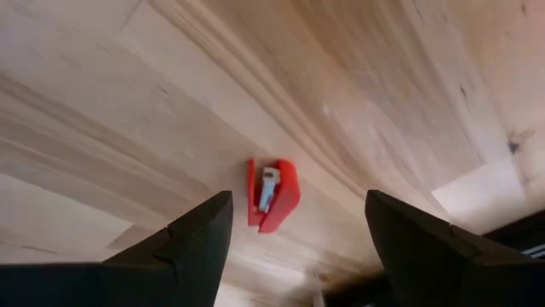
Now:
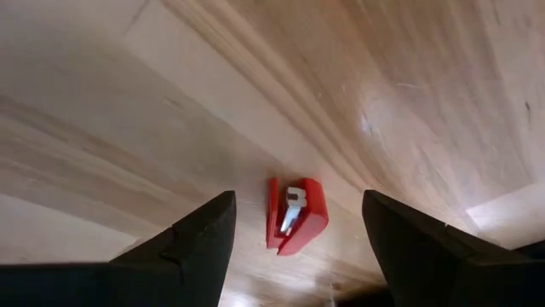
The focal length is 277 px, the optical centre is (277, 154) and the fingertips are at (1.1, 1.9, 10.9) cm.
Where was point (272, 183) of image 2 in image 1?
[250, 164]
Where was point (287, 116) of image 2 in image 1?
[259, 102]
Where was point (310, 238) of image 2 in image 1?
[286, 214]
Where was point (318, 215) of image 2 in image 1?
[291, 192]
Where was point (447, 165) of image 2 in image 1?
[405, 147]
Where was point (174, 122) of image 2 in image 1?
[163, 108]
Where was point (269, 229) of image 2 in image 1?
[249, 207]
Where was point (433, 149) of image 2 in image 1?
[390, 131]
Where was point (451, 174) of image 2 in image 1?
[410, 156]
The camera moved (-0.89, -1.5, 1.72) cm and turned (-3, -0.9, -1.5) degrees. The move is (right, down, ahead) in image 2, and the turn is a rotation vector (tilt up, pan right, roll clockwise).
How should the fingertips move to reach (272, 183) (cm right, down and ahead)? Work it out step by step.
Same point in image 1: (250, 164)
Lens distortion: small
Corrected for the turn = (250, 164) rotated by (3, 0.9, 1.5) degrees = (254, 149)
Parallax in y = 149 - 183 = -34 px
Pixels from centre = 149 - 154 = -5 px
Depth = (focal length · move down - pixels from centre · move ahead) / parallax = (277 · (-1.5) - (-5) · 1.72) / (-34) = (-415.5 - (-8.6)) / (-34) = -406.9 / (-34) = 12.0 cm
Right of the camera = (x - centre x) · depth / focal length = (272 - 277) · 12.0 / 277 = -0.2 cm
Down from the camera = (y - centre y) · depth / focal length = (183 - 154) · 12.0 / 277 = 1.3 cm
From the fingertips = (right, down, depth) - fingertips = (-0.2, 1.3, 12.0) - (1.1, 1.9, 10.9) = (-1.3, -0.6, 1.1) cm
Between the fingers? maybe
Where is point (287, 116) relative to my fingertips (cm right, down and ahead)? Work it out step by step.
Same point in image 1: (259, 102)
Lens distortion: small
Corrected for the turn = (259, 102) rotated by (3, 0.9, 1.5) degrees = (265, 86)
Parallax in y = 86 - 116 = -30 px
Pixels from centre = 86 - 154 = -68 px
Depth = (focal length · move down - pixels from centre · move ahead) / parallax = (277 · (-1.5) - (-68) · 1.72) / (-30) = (-415.5 - (-116.96)) / (-30) = -298.54 / (-30) = 10.0 cm
Right of the camera = (x - centre x) · depth / focal length = (287 - 277) · 10.0 / 277 = 0.4 cm
Down from the camera = (y - centre y) · depth / focal length = (116 - 154) · 10.0 / 277 = -1.4 cm
From the fingertips = (right, down, depth) - fingertips = (0.4, -1.4, 10.0) - (1.1, 1.9, 10.9) = (-0.7, -3.3, -0.9) cm
Between the fingers? no
